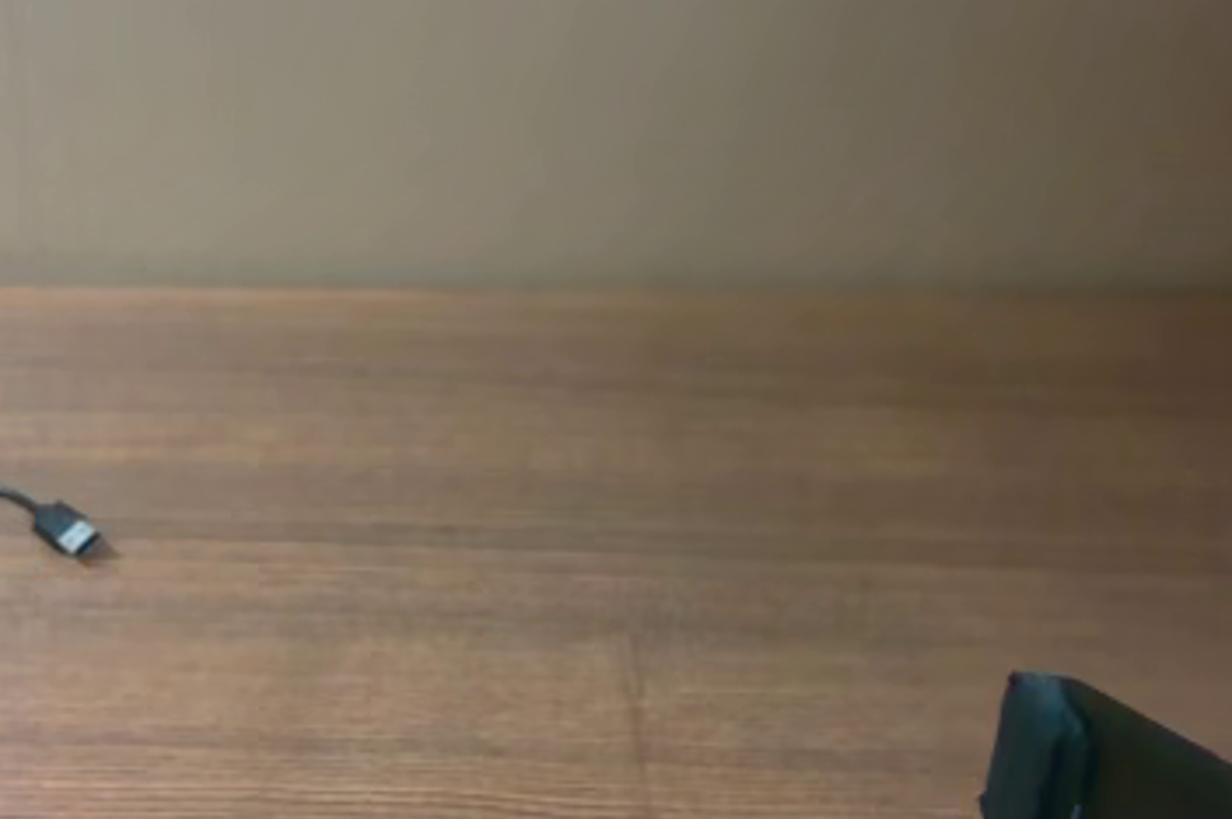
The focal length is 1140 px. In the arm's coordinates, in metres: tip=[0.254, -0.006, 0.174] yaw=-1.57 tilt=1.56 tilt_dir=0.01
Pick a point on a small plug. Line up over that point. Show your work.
Small plug: pixel (68, 530)
Going straight down, the gripper lands: below the picture
Offset right in the picture ≈ -0.151 m
Offset up in the picture ≈ 0.274 m
Picture right, in the arm's axes = (cos(yaw), sin(yaw)) = (cos(-1.57), sin(-1.57)) = (0.001, -1.000)
Picture up, in the arm's axes = (-sin(yaw), cos(yaw)) = (1.000, 0.001)
Move = offset right · picture right + offset up · picture up = -0.151 · (0.001, -1.000) + 0.274 · (1.000, 0.001) = (0.274, 0.151) m
Target = tip + move = (0.254, -0.006) + (0.274, 0.151) = (0.528, 0.145) m
Distance to move = √(0.274² + 0.151²) = 0.313 m
Lined up to begin with (within 0.02 m)? 0.313 ≥ 0.02, so no
